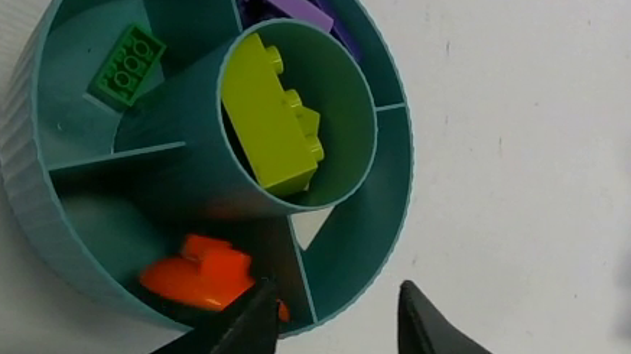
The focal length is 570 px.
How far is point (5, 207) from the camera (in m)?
0.229
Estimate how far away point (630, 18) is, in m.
0.612
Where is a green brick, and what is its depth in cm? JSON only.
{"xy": [136, 52], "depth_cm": 23.2}
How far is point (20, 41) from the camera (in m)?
0.236
